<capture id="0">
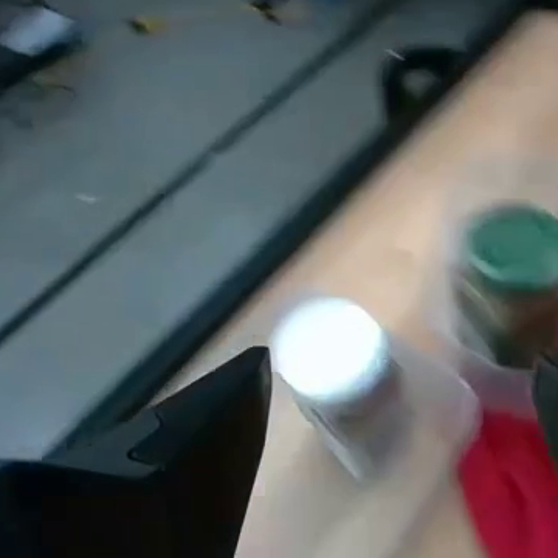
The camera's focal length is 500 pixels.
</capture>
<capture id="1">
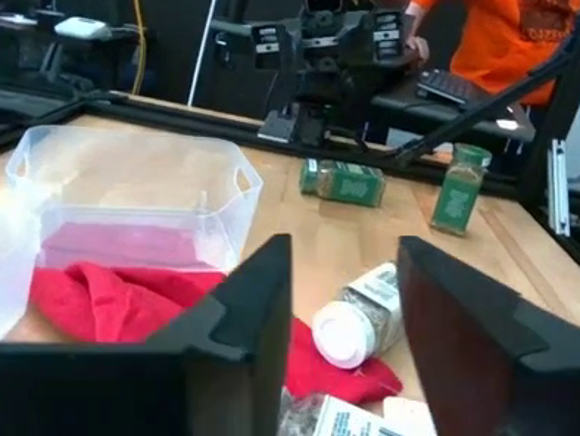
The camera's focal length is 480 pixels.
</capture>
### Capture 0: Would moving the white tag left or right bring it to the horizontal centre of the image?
Right.

